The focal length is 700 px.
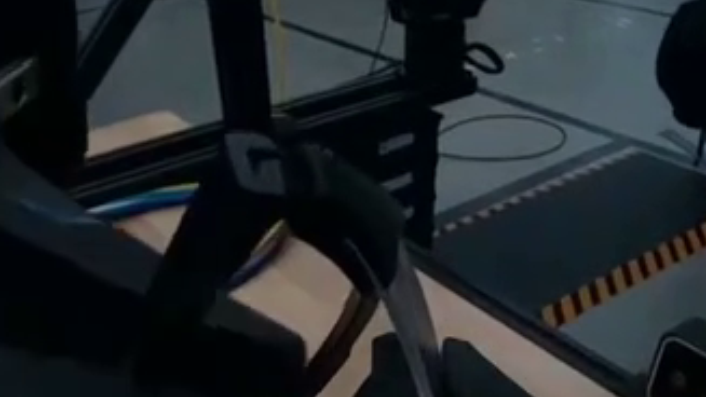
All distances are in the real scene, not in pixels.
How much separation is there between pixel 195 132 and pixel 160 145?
0.036 metres

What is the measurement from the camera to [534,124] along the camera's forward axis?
2.804 m

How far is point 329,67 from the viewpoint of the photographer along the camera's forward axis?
128.32 inches

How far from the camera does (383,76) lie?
0.796 meters

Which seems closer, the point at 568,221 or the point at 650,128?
the point at 568,221

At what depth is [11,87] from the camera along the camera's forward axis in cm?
15.6

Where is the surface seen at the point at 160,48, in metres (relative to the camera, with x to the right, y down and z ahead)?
(-0.984, -0.764, 3.650)

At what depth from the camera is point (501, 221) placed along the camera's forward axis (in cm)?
210.5

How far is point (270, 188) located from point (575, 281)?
1815 mm

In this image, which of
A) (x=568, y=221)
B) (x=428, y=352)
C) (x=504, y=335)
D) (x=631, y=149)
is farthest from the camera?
(x=631, y=149)

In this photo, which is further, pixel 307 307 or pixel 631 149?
pixel 631 149

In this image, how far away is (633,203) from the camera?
7.142ft

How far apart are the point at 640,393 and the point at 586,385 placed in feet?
0.095

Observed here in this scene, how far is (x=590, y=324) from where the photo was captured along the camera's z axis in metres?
1.644

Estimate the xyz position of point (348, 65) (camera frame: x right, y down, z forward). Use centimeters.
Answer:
(-2.0, -60.9, 329.1)

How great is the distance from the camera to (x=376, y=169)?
2.432 ft

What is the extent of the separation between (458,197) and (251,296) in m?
1.848

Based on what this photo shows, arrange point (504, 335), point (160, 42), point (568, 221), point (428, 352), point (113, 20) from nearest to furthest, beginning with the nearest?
point (428, 352) → point (504, 335) → point (113, 20) → point (568, 221) → point (160, 42)

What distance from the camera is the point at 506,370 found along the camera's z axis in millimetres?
390

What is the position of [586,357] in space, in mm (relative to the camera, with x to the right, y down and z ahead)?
(135, 92, 396)

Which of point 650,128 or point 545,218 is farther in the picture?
point 650,128

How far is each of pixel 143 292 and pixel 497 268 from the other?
182.1cm

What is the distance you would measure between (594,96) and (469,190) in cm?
109.2
